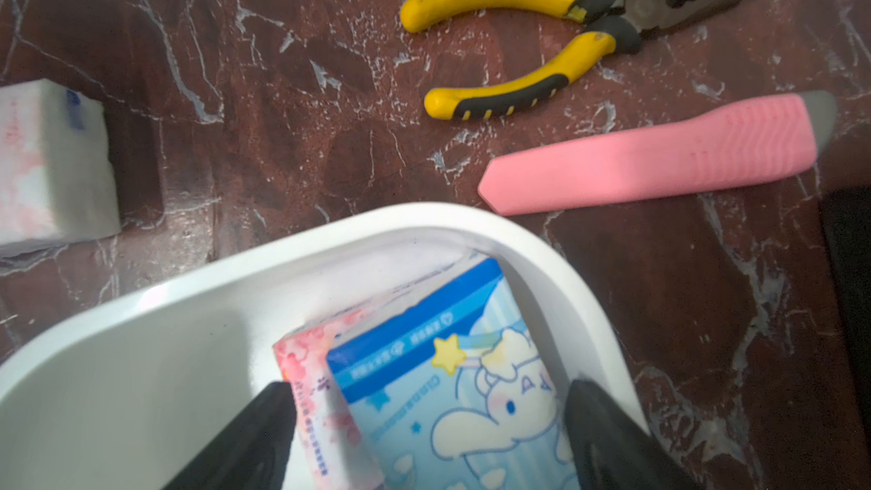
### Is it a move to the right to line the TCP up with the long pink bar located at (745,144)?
yes

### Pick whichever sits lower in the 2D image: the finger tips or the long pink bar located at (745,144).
The finger tips are lower in the 2D image.

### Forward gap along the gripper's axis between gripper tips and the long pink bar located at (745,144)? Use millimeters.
78 millimeters in the pointing direction.

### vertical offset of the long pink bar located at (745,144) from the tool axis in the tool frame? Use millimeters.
Shift 43 millimeters up.

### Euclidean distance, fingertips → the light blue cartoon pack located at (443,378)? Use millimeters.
10 millimeters away.

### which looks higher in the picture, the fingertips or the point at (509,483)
In the picture, the fingertips appear higher than the point at (509,483).

